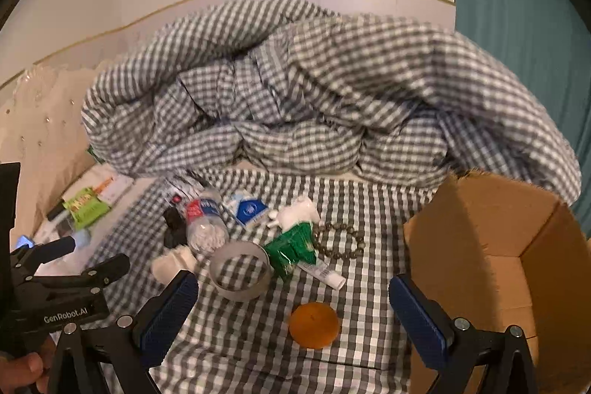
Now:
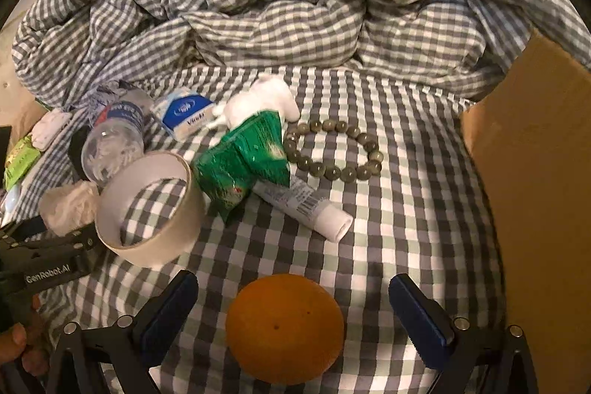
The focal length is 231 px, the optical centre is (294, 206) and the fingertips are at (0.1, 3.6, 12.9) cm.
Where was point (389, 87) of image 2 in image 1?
[377, 192]
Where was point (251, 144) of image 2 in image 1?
[298, 244]
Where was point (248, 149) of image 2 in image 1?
[297, 247]
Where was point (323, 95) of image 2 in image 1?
[334, 201]
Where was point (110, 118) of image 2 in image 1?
[206, 214]
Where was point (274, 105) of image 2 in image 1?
[306, 217]
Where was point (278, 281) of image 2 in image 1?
[312, 304]
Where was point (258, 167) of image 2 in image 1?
[301, 255]
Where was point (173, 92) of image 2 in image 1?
[236, 192]
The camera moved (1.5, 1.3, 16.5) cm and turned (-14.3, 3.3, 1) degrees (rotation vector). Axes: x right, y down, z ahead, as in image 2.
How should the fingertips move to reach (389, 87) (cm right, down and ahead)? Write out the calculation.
In image 1: (377, 192)
Lens distortion: too large to triangulate
Estimated depth ≈ 23.6 cm
Right of the camera ≈ 11.5 cm
Down from the camera ≈ -14.4 cm
From the fingertips = (right, down, depth) - fingertips = (11.5, -14.4, 23.6) - (0.1, 3.6, 12.9) = (11.4, -18.0, 10.7) cm
Is that point where the fingertips would close? no
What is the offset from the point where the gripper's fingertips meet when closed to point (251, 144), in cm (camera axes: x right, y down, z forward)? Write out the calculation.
In image 1: (298, 244)
Lens distortion: small
Corrected for the turn = (298, 244) rotated by (14.3, -3.3, -1) degrees = (285, 186)
Parallax in y = 186 - 144 = 42 px
Pixels from centre = 186 - 206 = -20 px
Depth = (focal length × move down - pixels from centre × move ahead) / parallax = (231 × 1.3 - (-20) × 16.5) / 42 = (300.3 - (-330)) / 42 = 630.3 / 42 = 15.0 cm
Right of the camera ≈ -2.9 cm
Down from the camera ≈ -4.2 cm
From the fingertips = (right, down, depth) - fingertips = (-2.9, -4.2, 15.0) - (0.1, 3.6, 12.9) = (-3.0, -7.8, 2.1) cm
Is that point where the fingertips would close? no
